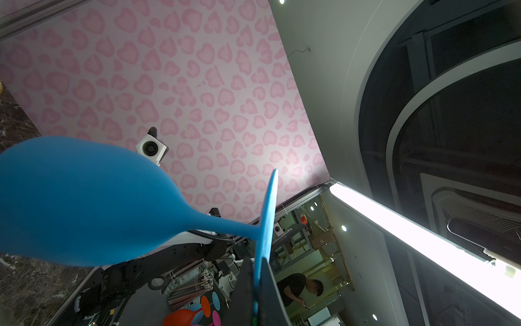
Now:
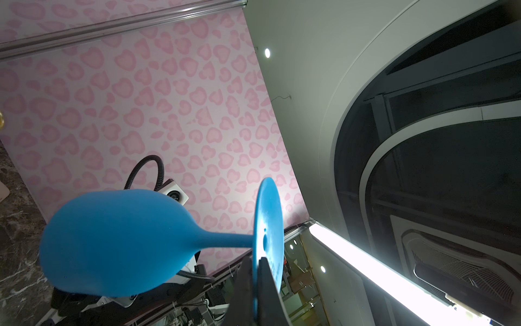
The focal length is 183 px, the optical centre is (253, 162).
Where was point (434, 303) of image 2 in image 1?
[468, 258]
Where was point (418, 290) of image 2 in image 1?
[449, 246]
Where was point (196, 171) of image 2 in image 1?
[211, 136]
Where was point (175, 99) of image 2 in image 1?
[182, 60]
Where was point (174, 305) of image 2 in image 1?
[203, 259]
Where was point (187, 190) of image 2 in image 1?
[204, 155]
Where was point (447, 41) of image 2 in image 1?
out of view
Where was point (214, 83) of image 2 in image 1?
[221, 37]
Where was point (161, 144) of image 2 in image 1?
[173, 111]
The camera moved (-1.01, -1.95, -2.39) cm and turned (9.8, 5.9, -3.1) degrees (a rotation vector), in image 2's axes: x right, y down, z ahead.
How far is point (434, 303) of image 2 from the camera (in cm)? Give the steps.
Match in image 1: (468, 258)
Lens distortion: small, but non-square pixels can throw off triangulation
Depth ~ 43.5 cm
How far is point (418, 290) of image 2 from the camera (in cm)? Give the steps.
Match in image 1: (449, 246)
Lens distortion: small, but non-square pixels can throw off triangulation
Depth ~ 46.8 cm
